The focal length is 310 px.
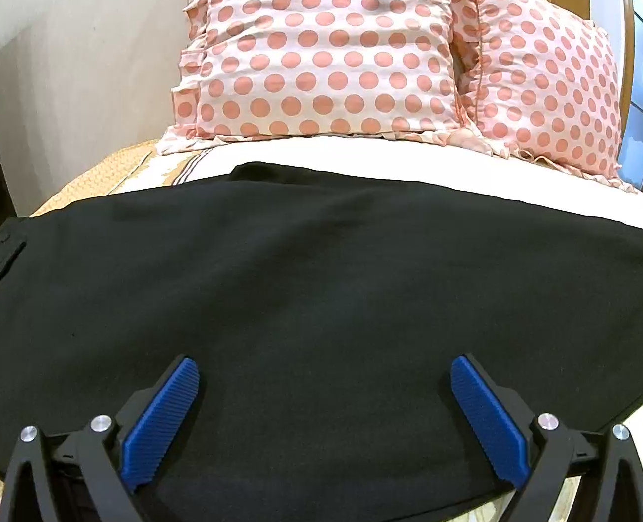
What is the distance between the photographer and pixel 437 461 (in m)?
0.079

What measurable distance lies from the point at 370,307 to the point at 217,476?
8.9cm

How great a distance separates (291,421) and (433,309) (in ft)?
0.253

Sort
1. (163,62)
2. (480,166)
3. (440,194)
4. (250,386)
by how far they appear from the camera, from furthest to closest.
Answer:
(163,62) → (480,166) → (440,194) → (250,386)

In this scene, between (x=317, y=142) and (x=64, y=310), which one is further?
(x=317, y=142)

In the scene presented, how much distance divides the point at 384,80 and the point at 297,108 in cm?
13.1

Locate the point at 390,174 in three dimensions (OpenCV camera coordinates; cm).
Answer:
(6.9, -8.8, 29.3)

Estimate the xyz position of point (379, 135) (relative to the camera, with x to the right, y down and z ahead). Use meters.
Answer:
(0.083, -0.184, 0.413)

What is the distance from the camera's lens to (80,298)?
0.125 m

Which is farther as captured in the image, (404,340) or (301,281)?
(301,281)

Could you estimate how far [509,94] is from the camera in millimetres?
390

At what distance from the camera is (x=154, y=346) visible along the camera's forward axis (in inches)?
4.28

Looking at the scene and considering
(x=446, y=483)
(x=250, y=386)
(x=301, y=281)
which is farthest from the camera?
(x=301, y=281)

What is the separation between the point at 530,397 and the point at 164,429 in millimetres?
137

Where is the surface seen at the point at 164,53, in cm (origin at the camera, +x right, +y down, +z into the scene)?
(-30.0, -40.1, 42.6)

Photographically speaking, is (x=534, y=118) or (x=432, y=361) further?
(x=534, y=118)

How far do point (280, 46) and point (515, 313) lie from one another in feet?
1.410

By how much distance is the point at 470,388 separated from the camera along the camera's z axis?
88mm

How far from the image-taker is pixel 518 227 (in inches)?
6.76

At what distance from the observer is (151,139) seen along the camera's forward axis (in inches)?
20.62

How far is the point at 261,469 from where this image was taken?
78 millimetres

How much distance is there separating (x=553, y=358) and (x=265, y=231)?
6.24 inches

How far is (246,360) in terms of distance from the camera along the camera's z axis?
4.30 inches
